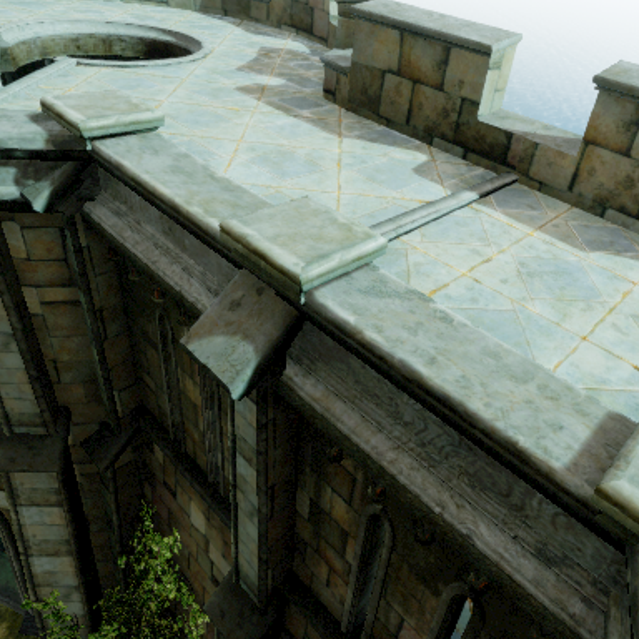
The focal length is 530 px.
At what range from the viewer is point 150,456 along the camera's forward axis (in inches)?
373

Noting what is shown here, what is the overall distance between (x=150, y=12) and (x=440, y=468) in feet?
42.9

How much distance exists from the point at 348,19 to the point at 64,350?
21.7 feet

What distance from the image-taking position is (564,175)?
228 inches

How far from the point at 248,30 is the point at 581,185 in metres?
9.47

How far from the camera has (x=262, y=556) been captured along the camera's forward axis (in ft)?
20.4

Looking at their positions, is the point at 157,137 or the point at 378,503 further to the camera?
the point at 157,137

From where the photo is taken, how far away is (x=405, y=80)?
6979mm

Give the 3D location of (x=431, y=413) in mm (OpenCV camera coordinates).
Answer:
(789, 632, 3646)

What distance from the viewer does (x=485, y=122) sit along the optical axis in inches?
249

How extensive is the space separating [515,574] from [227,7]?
14.0 meters

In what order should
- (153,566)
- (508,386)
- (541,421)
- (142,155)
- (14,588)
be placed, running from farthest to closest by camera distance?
(14,588) > (153,566) > (142,155) > (508,386) > (541,421)

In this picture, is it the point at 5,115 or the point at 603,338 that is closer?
the point at 603,338

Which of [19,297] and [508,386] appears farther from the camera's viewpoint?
[19,297]

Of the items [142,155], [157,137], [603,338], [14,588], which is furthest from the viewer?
[14,588]

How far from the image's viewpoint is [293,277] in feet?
12.4

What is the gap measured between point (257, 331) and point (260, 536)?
9.03 ft

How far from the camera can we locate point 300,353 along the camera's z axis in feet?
15.0

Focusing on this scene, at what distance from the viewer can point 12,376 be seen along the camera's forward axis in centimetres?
815

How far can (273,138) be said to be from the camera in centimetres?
680

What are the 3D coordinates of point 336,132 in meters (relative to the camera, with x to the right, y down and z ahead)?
(0.27, -2.61, 7.21)

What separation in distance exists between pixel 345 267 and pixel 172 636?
971 centimetres

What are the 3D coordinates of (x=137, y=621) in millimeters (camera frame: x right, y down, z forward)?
(-3439, 5844, 11637)
